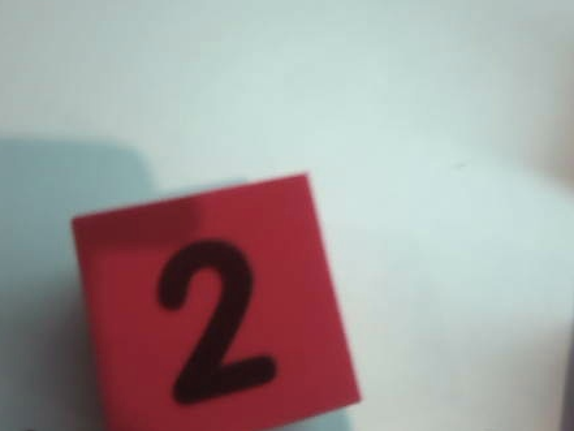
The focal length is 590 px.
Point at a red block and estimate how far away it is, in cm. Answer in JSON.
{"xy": [214, 313], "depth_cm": 12.1}
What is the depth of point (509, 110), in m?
0.206
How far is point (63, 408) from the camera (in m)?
0.158
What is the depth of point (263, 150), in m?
0.185
